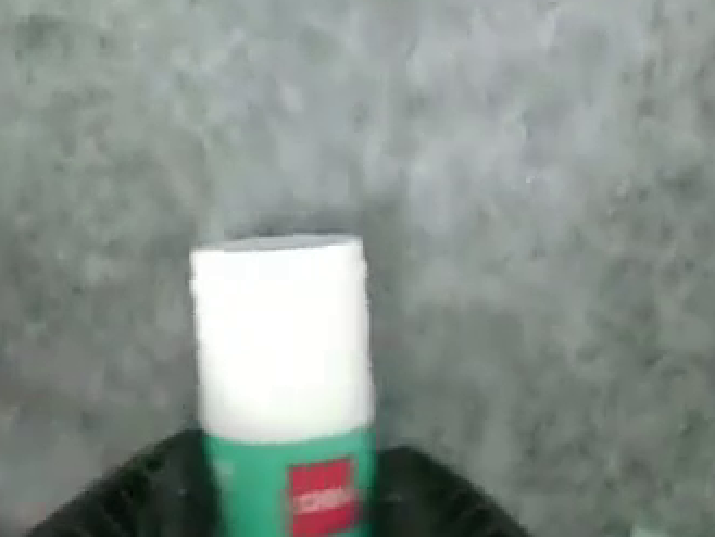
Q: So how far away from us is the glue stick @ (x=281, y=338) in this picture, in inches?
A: About 4.1 in
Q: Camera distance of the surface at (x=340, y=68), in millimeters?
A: About 119 mm
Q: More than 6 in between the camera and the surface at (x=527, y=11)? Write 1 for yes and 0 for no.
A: 0
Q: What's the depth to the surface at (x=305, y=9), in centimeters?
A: About 11.7 cm
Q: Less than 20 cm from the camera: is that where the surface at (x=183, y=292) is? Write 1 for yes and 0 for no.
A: 1
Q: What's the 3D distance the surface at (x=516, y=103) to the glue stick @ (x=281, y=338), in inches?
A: About 1.7 in
